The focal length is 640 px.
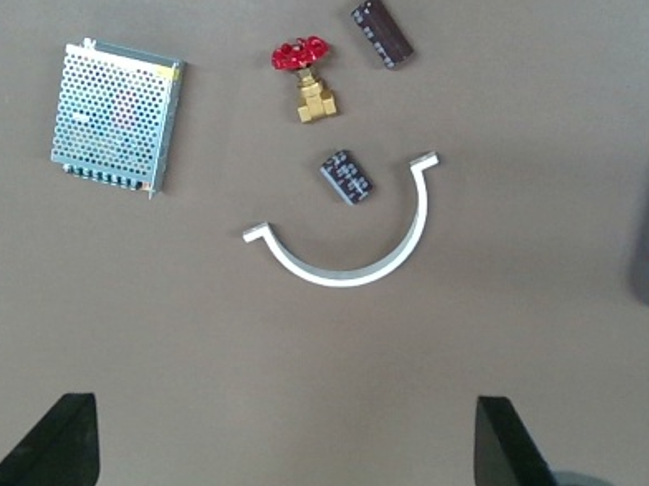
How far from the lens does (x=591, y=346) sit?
66.4 cm

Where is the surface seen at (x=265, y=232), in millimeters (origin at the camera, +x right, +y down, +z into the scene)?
(-56, -11, 617)

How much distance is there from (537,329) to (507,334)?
0.100ft

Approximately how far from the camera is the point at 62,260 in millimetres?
659

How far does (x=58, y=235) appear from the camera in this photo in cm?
65.1

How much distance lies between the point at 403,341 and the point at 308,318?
0.328 ft

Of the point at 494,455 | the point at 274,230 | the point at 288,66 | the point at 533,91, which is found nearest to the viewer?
the point at 494,455

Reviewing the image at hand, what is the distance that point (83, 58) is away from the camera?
1.864 ft

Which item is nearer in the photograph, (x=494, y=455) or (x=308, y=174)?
(x=494, y=455)

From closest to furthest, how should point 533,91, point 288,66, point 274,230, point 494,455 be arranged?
point 494,455 < point 288,66 < point 533,91 < point 274,230

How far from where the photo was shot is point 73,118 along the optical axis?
58.7cm

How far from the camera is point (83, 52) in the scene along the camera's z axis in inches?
22.28

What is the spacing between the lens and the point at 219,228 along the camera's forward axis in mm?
642

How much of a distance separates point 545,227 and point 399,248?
0.480 ft

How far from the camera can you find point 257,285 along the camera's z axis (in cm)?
65.8

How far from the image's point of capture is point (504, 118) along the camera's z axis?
0.599 meters

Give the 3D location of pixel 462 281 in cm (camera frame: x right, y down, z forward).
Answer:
(13.9, 3.8, 64.9)

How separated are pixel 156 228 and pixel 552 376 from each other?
432mm

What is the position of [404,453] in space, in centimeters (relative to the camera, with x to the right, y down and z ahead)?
(8.6, 22.5, 70.8)

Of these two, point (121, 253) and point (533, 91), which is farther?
point (121, 253)

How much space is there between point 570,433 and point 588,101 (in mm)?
350

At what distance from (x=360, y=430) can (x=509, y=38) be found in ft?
1.405

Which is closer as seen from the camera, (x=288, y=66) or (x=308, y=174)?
(x=288, y=66)
